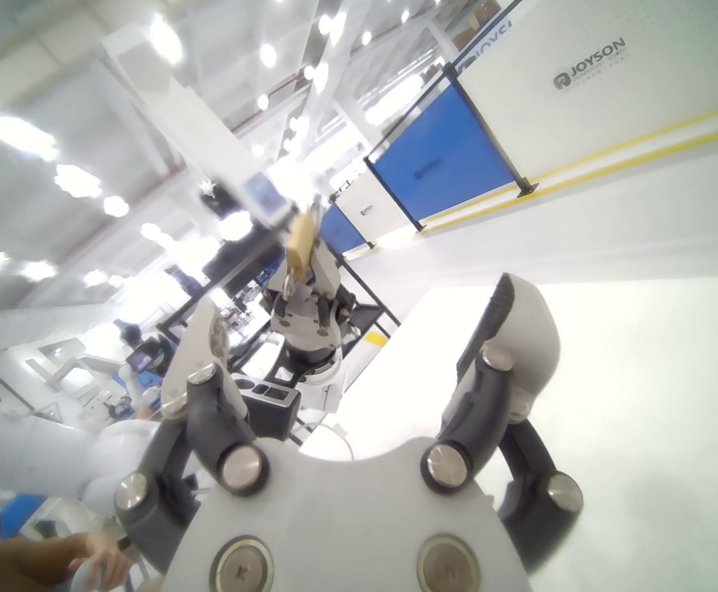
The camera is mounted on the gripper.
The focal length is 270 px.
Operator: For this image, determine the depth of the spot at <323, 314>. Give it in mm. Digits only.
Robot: 255
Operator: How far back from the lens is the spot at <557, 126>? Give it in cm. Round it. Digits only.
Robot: 182
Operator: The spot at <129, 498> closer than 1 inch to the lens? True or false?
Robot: False.
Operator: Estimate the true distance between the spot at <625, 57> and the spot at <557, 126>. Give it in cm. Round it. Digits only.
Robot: 56
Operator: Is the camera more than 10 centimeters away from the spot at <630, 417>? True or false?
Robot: True.
